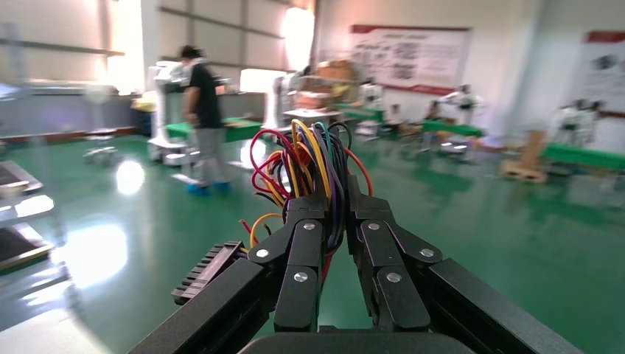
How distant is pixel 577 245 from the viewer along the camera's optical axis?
2.942m

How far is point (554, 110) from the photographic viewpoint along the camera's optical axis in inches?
195.42

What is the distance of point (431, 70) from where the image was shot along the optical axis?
5.811m

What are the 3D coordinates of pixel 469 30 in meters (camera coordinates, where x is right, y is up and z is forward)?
(2.570, 2.502, 5.316)

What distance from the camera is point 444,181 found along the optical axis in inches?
170.80

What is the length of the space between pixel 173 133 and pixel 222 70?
8.179 feet

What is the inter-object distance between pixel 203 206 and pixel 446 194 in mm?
2789

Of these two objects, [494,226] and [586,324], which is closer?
[586,324]

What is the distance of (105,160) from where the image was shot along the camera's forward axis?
4.015 meters

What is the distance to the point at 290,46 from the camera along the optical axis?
6.639 meters

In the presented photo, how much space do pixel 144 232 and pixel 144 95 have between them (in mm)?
3081

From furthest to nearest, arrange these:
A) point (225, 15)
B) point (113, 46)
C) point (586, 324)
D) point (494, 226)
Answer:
point (225, 15)
point (113, 46)
point (494, 226)
point (586, 324)

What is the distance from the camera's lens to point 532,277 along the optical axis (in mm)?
2460

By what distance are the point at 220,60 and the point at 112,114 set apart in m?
1.998

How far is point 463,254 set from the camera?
2.718 m

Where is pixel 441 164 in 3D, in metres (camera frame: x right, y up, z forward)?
(1.993, 0.262, 5.039)

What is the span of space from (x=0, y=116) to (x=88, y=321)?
3.937 metres

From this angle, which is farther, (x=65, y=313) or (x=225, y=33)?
(x=225, y=33)

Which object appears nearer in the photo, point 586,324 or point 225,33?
point 586,324

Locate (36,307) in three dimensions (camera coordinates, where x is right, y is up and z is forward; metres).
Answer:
(-1.244, -0.565, 1.423)

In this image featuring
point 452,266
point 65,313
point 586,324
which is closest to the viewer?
point 452,266

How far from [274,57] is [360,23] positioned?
1826mm

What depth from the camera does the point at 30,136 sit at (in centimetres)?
431.4
